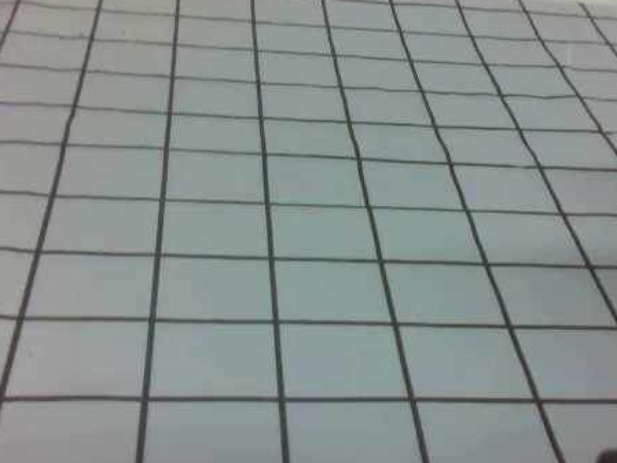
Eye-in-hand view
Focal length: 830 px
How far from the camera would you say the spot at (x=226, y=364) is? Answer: It's roughly 29.2 centimeters from the lens.
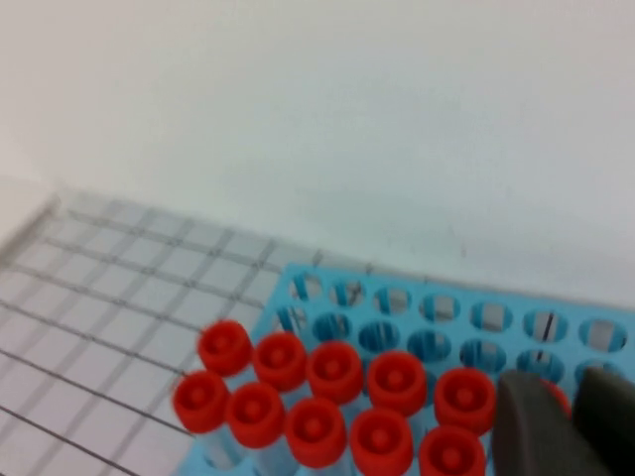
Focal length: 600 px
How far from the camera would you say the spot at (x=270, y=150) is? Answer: It's roughly 40.1 centimeters from the lens.
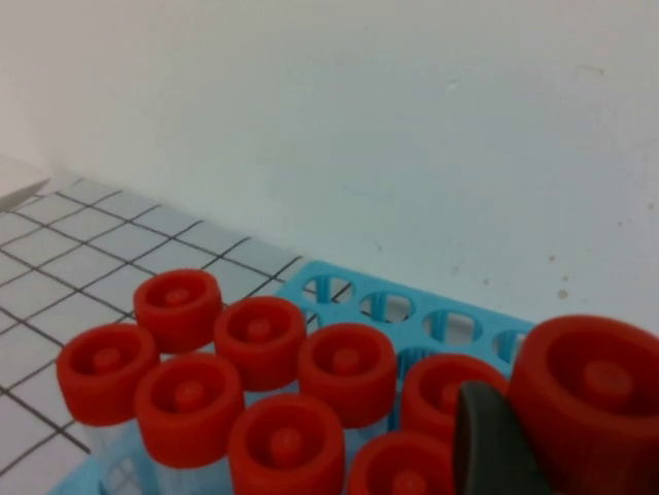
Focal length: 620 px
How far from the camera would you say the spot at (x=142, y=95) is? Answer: It's roughly 38.2 centimeters from the lens.
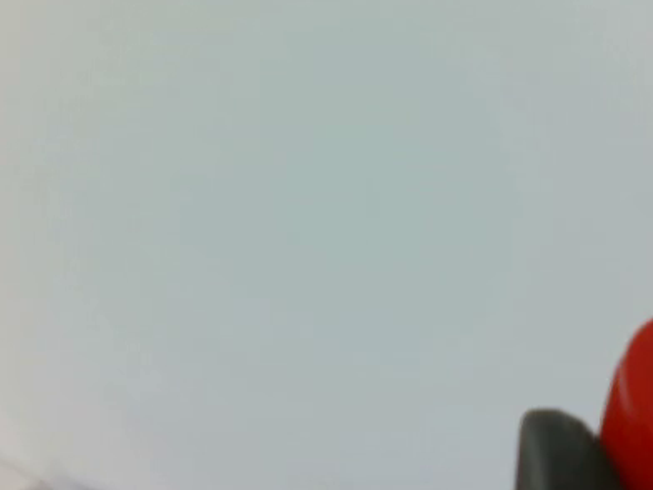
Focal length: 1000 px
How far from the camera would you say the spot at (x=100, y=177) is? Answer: It's roughly 51.8 centimeters from the lens.
